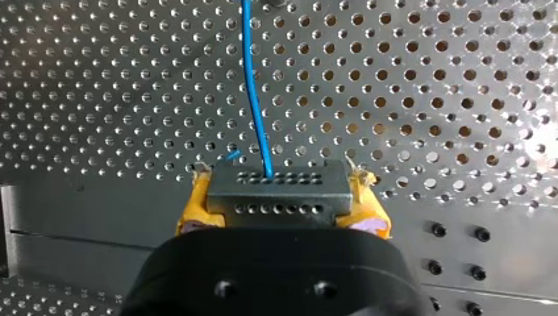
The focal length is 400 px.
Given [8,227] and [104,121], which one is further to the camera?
[8,227]

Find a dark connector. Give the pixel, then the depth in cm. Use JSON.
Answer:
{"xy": [277, 198], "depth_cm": 12.1}

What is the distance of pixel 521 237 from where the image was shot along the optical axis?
29.5 centimetres

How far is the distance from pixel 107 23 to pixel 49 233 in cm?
22.1

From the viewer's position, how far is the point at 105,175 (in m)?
0.381

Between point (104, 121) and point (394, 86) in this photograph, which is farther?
point (104, 121)

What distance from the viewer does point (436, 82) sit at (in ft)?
0.950

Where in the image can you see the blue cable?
(252, 86)

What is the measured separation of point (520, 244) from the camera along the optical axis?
0.969 ft

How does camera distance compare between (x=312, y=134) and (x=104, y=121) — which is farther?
(x=104, y=121)

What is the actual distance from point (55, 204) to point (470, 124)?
0.388 metres

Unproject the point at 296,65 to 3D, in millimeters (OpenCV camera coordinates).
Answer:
(13, -82, 314)

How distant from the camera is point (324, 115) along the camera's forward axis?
31.6 centimetres

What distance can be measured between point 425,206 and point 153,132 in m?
0.242

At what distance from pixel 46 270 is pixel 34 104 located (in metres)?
0.172

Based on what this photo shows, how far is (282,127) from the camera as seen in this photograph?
329 millimetres

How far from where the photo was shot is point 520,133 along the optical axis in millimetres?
282

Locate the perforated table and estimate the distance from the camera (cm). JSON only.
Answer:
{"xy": [427, 99], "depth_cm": 29.3}

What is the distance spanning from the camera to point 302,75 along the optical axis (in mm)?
319

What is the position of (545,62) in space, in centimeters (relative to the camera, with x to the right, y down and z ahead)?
(18.0, -7.2, 27.0)
